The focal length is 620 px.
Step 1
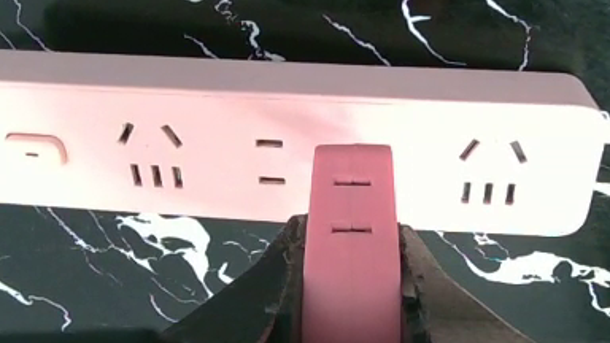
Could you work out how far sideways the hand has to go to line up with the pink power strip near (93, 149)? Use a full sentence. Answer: Lining my fingers up with the pink power strip near (93, 149) takes a sideways move of 3 inches to the left.
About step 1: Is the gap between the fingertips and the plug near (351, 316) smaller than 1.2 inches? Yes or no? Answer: No
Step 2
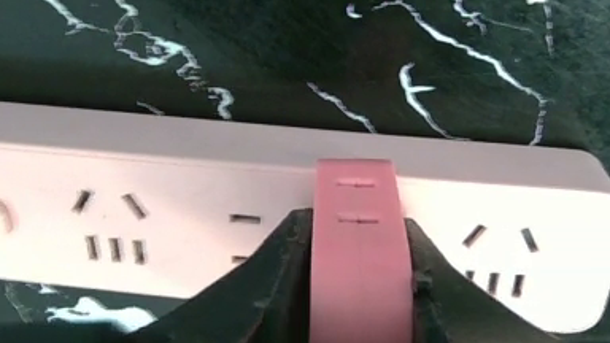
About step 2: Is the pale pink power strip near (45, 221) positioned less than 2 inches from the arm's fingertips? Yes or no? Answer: No
